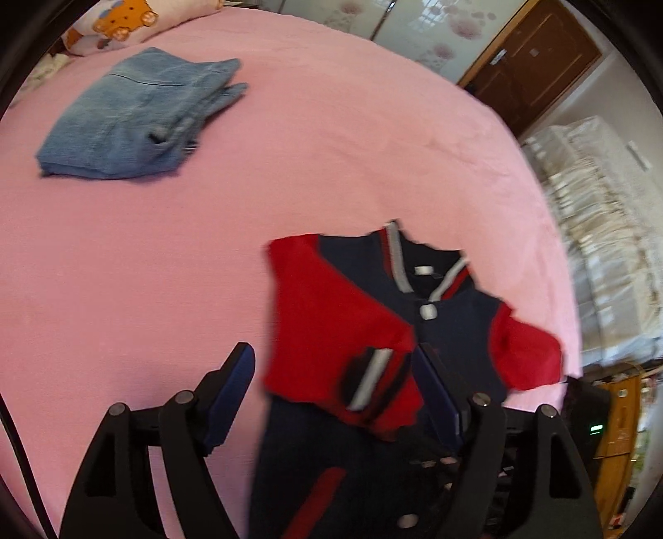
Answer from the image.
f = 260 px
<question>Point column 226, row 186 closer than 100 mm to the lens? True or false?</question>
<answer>false</answer>
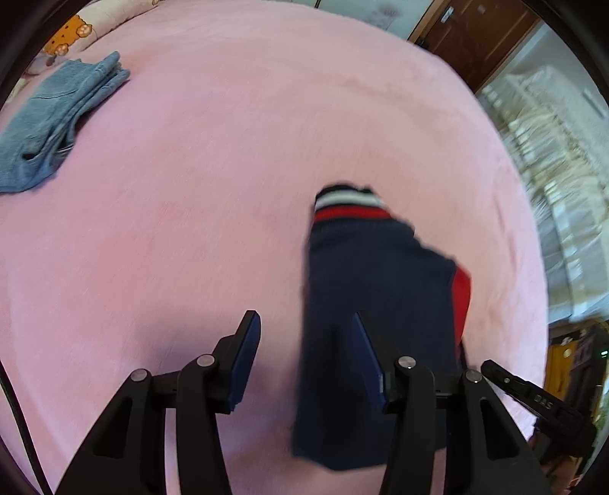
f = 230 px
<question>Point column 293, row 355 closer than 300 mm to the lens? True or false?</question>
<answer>true</answer>
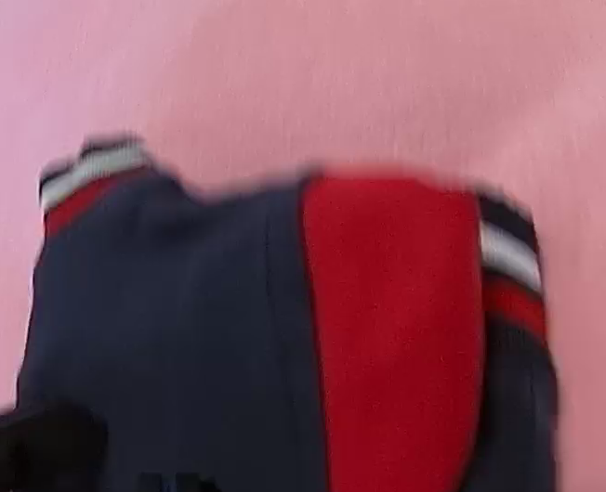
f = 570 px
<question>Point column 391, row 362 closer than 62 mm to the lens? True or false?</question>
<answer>false</answer>
